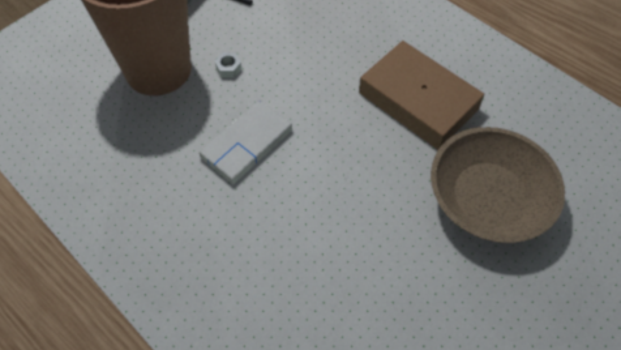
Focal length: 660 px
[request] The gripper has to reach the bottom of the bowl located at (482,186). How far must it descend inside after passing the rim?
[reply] about 1.9 cm
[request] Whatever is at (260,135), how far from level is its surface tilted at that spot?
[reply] about 0 deg
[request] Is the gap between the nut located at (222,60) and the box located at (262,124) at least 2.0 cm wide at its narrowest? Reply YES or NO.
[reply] YES
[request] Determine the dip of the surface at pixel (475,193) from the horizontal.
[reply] about 0 deg
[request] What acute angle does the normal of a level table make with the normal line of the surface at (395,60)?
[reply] about 0 deg
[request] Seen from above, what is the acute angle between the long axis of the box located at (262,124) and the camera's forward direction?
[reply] about 42 deg
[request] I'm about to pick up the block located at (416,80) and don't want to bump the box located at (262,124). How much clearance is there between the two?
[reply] about 6.5 cm
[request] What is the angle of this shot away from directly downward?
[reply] about 30 deg
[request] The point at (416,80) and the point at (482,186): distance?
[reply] about 9.7 cm
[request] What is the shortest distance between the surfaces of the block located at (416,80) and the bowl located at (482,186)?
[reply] about 0.7 cm
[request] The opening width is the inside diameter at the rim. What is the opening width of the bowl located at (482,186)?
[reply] about 8.4 cm
